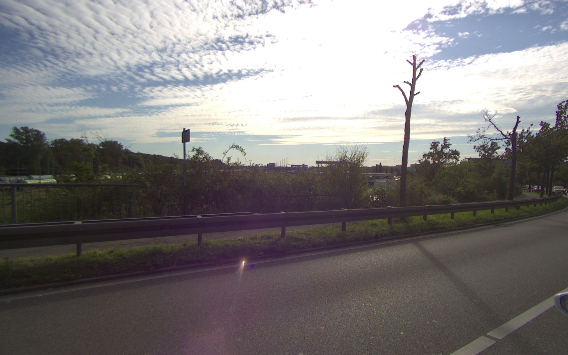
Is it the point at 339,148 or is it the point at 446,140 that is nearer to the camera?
the point at 339,148

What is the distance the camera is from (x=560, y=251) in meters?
6.55

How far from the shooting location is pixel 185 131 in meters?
8.30

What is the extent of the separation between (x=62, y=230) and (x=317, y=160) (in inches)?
407

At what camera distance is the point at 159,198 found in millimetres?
8139

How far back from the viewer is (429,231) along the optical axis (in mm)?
8891

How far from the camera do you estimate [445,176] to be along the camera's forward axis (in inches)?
1032

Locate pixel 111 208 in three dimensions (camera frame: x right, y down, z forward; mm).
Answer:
(-4607, 732, 7677)

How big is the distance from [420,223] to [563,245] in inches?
132

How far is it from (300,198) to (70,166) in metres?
9.04

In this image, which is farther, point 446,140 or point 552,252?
point 446,140

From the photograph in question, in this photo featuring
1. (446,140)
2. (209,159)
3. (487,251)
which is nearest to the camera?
(487,251)

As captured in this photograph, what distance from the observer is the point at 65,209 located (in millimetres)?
7140

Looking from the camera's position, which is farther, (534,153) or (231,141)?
(534,153)

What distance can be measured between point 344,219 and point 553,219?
447 inches

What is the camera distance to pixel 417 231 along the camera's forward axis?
860 centimetres

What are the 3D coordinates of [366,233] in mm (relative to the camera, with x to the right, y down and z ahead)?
(2071, 1337, 7503)

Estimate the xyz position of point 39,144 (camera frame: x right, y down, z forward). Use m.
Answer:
(-9.20, -1.27, 10.85)

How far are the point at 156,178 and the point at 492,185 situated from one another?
29.1 meters

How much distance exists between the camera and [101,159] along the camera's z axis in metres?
12.1

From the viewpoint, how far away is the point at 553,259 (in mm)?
5976

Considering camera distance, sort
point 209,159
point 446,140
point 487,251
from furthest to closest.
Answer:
point 446,140, point 209,159, point 487,251

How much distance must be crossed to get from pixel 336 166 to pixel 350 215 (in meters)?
5.76
